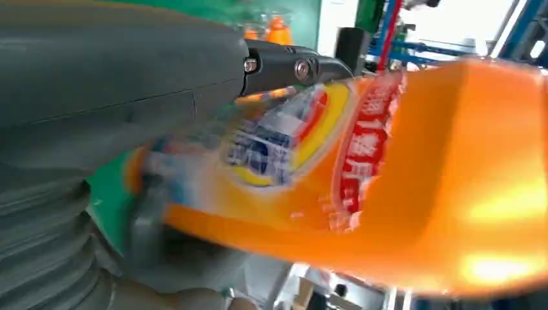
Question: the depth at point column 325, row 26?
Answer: 84.3 centimeters.

